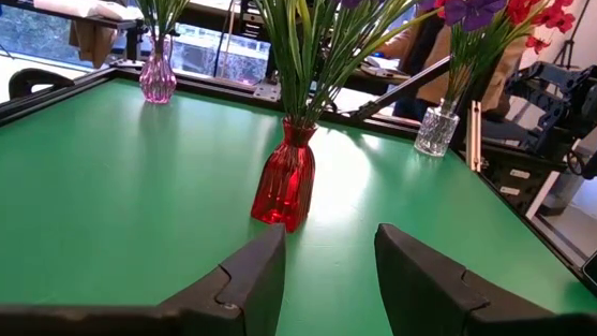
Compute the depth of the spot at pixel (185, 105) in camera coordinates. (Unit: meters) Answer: 0.662 m
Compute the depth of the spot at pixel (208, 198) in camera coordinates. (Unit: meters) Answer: 0.402 m
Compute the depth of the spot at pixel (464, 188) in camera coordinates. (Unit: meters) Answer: 0.588 m
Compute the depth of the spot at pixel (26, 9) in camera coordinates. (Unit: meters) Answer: 1.792 m
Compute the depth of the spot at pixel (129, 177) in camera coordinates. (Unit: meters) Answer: 0.405 m
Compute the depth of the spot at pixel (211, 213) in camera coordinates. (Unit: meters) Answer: 0.378 m
